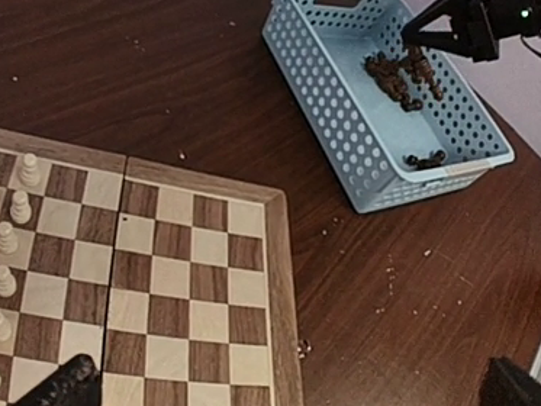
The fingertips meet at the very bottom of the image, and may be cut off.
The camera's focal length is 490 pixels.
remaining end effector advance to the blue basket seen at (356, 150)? 36 cm
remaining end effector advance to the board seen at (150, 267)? 20 cm
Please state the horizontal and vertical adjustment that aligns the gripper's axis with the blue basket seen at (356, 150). 6 cm right; 12 cm down
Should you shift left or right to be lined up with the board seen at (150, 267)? Left
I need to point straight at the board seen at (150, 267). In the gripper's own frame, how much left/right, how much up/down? 10 cm left; 14 cm down
